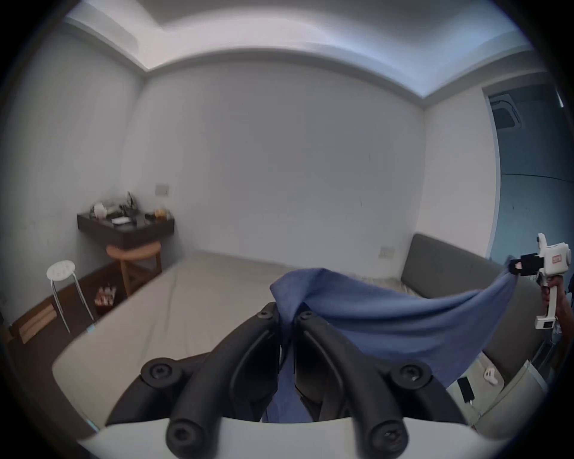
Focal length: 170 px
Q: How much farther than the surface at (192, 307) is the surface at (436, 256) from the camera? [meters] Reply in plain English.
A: It's 0.3 metres deeper.
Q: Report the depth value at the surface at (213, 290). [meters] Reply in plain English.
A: Its depth is about 0.9 metres.
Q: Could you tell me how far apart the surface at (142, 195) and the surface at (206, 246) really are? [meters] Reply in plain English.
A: My estimate is 0.9 metres.
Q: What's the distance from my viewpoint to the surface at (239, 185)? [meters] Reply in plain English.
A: 1.3 metres.
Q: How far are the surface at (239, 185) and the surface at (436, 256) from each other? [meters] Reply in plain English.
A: Looks like 1.7 metres.
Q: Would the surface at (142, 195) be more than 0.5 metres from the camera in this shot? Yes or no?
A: yes
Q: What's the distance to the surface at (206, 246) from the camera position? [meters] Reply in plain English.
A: It's roughly 1.4 metres from the lens.
